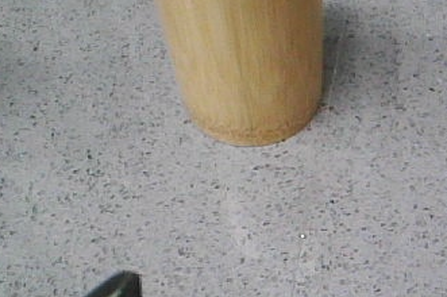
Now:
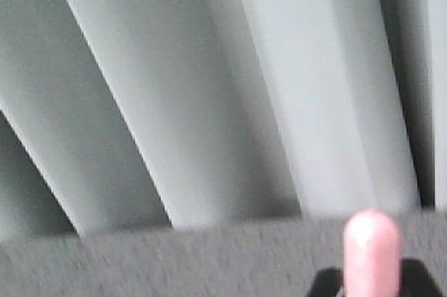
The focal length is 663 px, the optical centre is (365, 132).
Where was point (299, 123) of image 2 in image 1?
out of view
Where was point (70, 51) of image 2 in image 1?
out of view
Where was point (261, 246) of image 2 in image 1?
out of view
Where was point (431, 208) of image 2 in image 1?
out of view
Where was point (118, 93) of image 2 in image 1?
out of view
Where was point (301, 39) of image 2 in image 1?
out of view
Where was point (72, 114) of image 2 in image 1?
out of view
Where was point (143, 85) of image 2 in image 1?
out of view
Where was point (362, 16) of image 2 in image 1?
out of view
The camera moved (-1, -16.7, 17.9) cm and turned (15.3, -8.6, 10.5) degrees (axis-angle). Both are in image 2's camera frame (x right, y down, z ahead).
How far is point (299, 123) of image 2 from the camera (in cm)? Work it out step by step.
Same point in image 1: out of view, so can't triangulate
Depth by eye ≈ 44.0 cm
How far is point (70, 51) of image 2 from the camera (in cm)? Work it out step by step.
Same point in image 1: out of view, so can't triangulate
Depth by eye ≈ 44.2 cm
